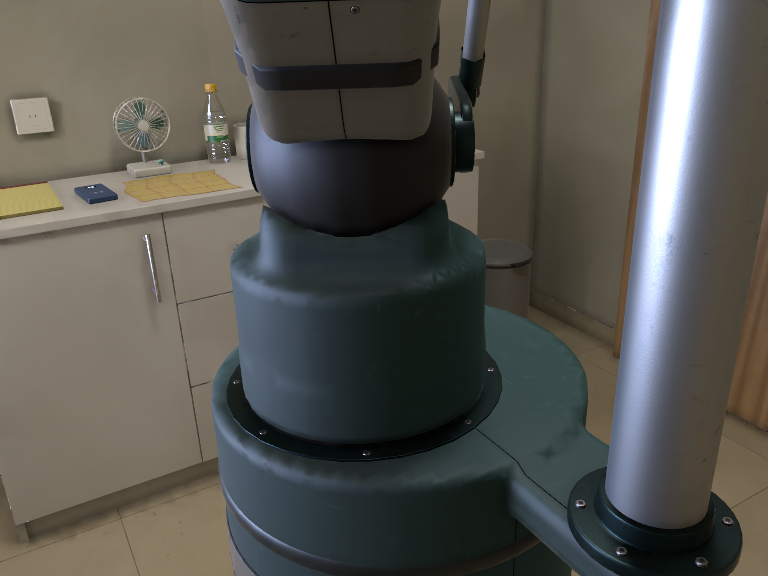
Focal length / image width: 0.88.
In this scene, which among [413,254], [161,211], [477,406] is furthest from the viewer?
[161,211]

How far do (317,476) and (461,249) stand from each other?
17.6 cm

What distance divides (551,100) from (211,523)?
185.7cm

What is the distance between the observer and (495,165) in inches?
101.44

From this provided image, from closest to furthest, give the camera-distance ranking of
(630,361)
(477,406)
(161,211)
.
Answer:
(630,361)
(477,406)
(161,211)

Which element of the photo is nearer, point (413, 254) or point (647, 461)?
point (647, 461)

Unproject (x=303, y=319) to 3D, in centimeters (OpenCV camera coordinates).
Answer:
(-4.9, 1.9, 41.3)

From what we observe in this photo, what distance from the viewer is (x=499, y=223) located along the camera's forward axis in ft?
8.792

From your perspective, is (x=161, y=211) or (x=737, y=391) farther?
(x=737, y=391)

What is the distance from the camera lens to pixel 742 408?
6.777 ft

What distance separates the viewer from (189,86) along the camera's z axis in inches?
75.94

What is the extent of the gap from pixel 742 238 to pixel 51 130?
1.838m

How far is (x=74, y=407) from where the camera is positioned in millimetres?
1628

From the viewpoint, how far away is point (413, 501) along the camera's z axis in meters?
0.409

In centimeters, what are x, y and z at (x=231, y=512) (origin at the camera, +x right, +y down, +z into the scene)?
(-11.3, 16.6, 50.6)

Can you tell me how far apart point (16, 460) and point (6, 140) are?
801 mm

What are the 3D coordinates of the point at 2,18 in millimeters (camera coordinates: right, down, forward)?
(-927, -655, 1659)

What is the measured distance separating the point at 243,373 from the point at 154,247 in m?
1.214

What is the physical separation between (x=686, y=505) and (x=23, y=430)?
1603 mm

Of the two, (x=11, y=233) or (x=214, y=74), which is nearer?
(x=11, y=233)

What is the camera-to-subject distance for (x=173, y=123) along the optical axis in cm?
193.9

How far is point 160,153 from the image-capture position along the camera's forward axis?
6.389 ft

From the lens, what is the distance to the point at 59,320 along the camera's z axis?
5.072 ft
